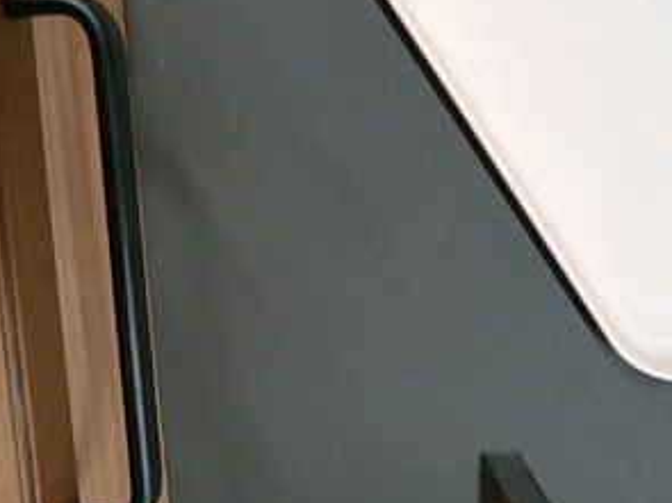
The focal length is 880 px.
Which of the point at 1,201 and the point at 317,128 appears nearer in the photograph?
the point at 1,201

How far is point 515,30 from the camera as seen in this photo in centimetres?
35.6

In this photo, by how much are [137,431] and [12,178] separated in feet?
0.274

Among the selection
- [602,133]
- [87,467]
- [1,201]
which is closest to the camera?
[1,201]

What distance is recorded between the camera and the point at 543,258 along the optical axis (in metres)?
0.378

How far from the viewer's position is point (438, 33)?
0.358 meters

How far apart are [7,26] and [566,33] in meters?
0.222

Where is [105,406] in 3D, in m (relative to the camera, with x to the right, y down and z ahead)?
(-0.080, 0.054, 0.306)

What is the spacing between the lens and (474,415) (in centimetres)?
39.6

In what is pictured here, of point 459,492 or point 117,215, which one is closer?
point 117,215

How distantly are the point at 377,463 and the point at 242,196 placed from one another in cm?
13.3

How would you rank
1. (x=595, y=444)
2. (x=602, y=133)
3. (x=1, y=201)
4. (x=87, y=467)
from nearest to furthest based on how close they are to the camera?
(x=1, y=201) < (x=87, y=467) < (x=602, y=133) < (x=595, y=444)

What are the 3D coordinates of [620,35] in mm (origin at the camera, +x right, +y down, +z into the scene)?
(114, -88, 355)

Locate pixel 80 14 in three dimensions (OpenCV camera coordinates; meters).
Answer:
(-0.072, -0.067, 0.238)

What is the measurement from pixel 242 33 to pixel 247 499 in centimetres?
21.1

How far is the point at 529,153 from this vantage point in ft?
1.205

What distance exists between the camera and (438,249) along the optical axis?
0.380 m

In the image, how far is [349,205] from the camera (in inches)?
14.87

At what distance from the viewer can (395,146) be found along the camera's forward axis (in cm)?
37.1

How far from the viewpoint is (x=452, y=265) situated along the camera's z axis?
15.01 inches

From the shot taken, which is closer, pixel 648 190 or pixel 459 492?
pixel 648 190

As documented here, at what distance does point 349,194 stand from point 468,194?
0.050m

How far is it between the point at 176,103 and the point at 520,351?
0.597 feet
